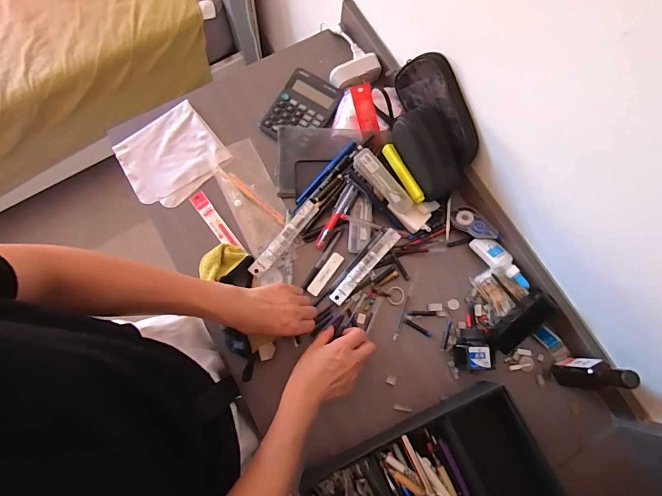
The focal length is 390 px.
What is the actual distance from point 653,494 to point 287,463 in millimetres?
529

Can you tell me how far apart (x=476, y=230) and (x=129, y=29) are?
3.653 ft

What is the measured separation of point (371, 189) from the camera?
25.54 inches

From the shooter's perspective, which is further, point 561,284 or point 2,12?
point 2,12

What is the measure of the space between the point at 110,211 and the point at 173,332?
127.2cm

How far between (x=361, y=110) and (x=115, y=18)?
925mm

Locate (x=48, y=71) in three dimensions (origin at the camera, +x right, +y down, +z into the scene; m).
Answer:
(-0.767, -0.480, 1.058)

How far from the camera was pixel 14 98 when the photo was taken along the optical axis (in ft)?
3.43

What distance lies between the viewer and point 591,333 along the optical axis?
1.842 feet

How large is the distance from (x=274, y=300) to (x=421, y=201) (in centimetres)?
28.1

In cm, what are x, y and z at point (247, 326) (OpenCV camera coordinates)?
(-11.2, 10.5, 52.3)

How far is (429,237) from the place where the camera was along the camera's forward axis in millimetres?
655

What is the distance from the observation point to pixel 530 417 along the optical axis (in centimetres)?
59.5

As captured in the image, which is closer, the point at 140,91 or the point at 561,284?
the point at 561,284

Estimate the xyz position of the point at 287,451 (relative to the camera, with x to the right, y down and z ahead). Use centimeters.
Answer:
(-5.1, 23.6, 45.2)

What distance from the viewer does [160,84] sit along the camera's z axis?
49.65 inches

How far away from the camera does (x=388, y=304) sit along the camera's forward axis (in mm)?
634

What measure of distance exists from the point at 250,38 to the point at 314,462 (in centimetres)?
122.9

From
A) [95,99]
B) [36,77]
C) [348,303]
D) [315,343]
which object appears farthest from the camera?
[95,99]

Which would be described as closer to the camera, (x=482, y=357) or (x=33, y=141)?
(x=482, y=357)

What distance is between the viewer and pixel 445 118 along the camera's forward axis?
591mm

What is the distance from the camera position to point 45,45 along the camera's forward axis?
42.16 inches

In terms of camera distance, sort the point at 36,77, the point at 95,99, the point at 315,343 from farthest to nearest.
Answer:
1. the point at 95,99
2. the point at 36,77
3. the point at 315,343
